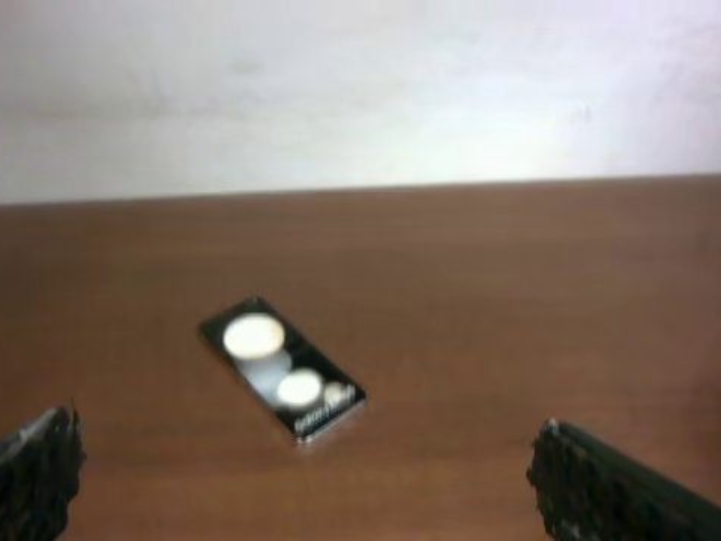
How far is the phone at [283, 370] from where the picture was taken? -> 413 mm
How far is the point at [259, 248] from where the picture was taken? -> 567 mm
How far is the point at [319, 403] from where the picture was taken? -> 388 mm
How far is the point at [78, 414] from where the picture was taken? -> 370 mm
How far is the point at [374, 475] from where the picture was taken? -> 346 mm
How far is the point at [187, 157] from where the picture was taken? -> 629 mm
